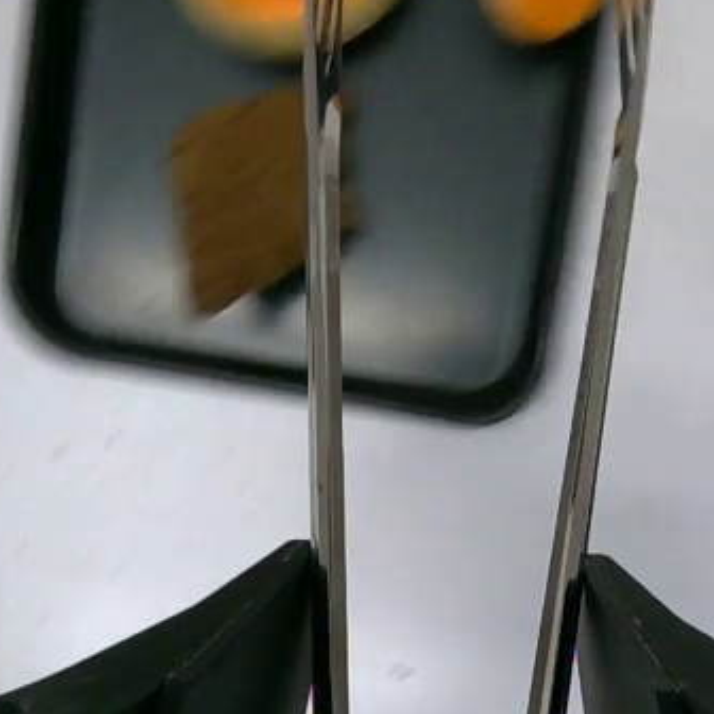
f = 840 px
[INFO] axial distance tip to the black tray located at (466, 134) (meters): 0.265
